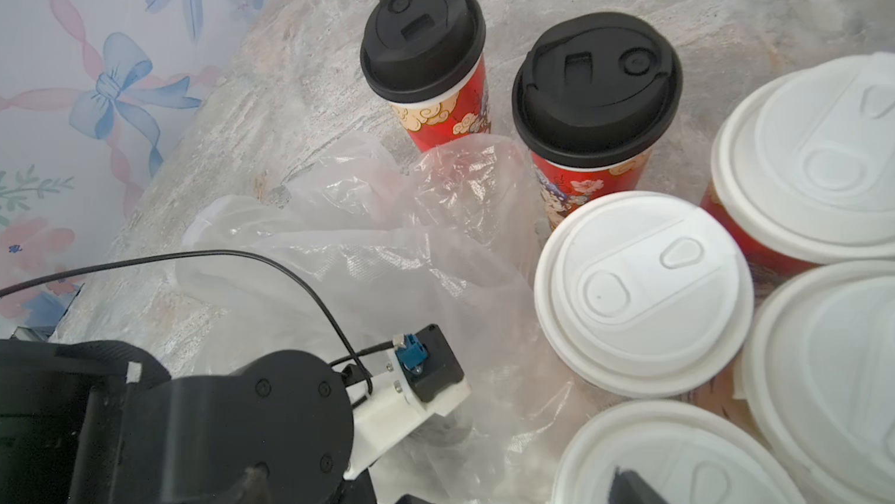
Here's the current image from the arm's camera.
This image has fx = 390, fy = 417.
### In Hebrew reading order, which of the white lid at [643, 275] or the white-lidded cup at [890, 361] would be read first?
the white-lidded cup

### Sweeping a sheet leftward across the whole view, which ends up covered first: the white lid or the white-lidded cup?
the white-lidded cup

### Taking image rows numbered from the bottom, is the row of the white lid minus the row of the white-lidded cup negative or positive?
positive

